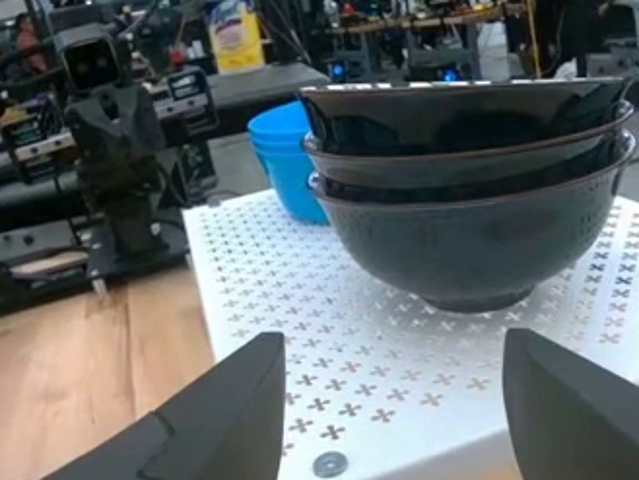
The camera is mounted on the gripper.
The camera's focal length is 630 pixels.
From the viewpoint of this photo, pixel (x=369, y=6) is 4.213 metres away.
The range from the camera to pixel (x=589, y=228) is 0.203 metres.
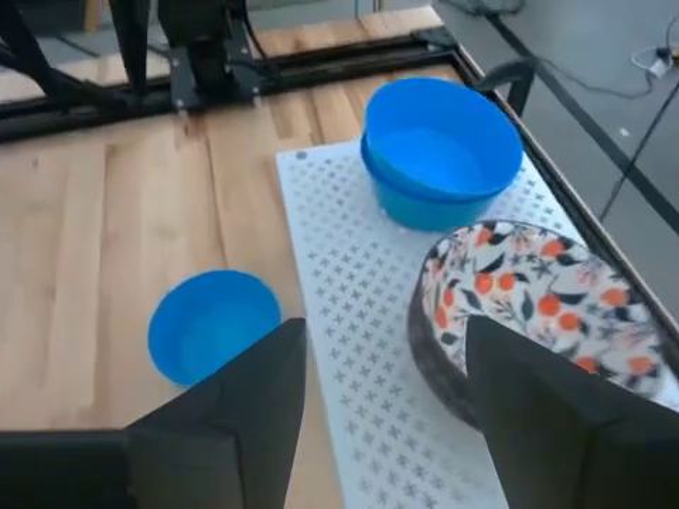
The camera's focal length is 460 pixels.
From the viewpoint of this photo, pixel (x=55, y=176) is 0.602 metres away.
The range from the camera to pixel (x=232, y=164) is 0.604 metres.
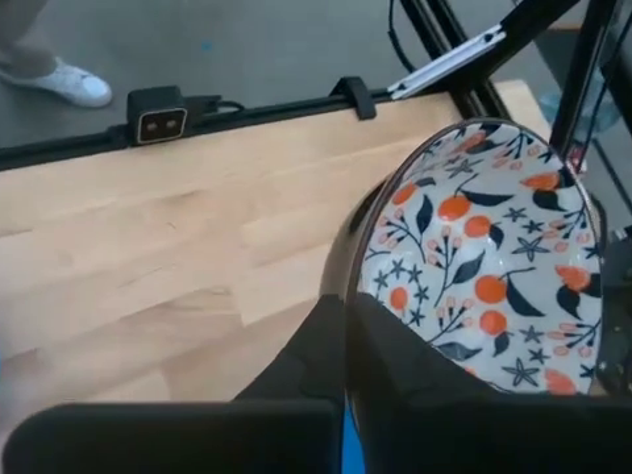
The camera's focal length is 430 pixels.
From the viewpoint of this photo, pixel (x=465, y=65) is 0.584 metres away.
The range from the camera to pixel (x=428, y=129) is 0.584 metres.
